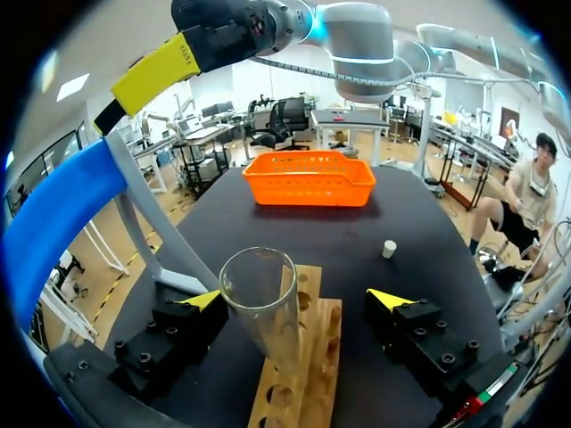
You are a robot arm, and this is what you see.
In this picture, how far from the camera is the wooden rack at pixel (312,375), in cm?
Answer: 15.6
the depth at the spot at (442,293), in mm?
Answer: 223
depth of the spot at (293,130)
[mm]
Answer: 2708
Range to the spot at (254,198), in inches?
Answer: 17.5
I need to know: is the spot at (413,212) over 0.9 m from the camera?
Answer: No.
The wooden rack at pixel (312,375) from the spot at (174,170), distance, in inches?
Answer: 163.9
